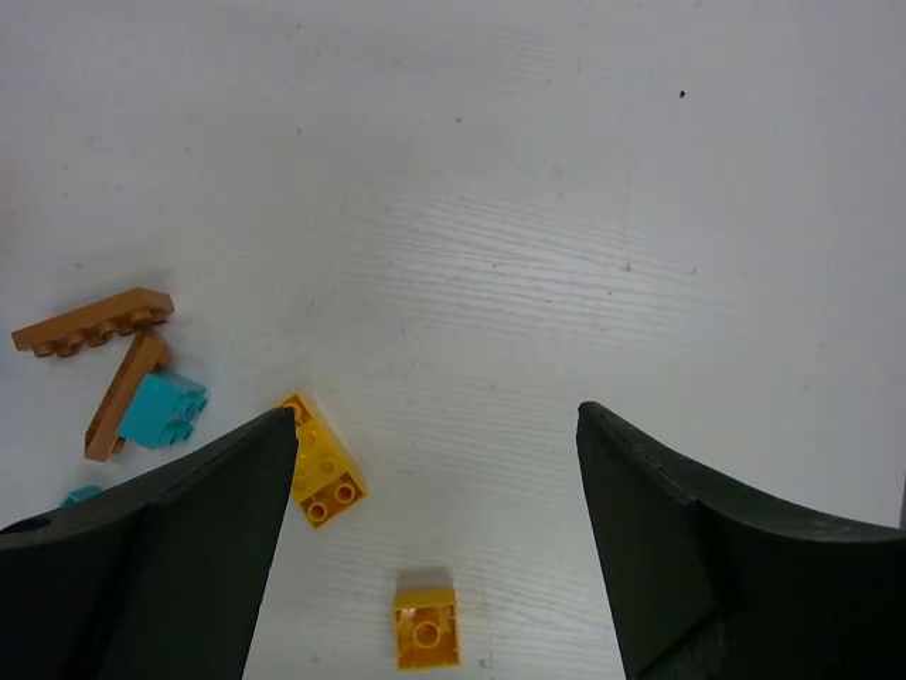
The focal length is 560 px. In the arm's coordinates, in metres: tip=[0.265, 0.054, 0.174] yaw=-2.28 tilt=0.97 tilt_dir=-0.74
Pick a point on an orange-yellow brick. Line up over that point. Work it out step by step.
Orange-yellow brick: at (329, 485)
Where the gripper would land: (433, 406)
Error right in the image ≈ -0.052 m
Error up in the image ≈ -0.038 m
Image right, in the arm's axes = (cos(yaw), sin(yaw)) = (cos(-2.28), sin(-2.28)) = (-0.651, -0.759)
Image up, in the arm's axes = (-sin(yaw), cos(yaw)) = (0.759, -0.651)
Move = error right × image right + error up × image up = -0.052 × (-0.651, -0.759) + (-0.038) × (0.759, -0.651) = (0.005, 0.064) m
New position = tip + move = (0.265, 0.054) + (0.005, 0.064) = (0.270, 0.118) m
Distance to move = √(0.005² + 0.064²) = 0.064 m
Lined up before moving (within 0.02 m)? 0.064 ≥ 0.02, so no
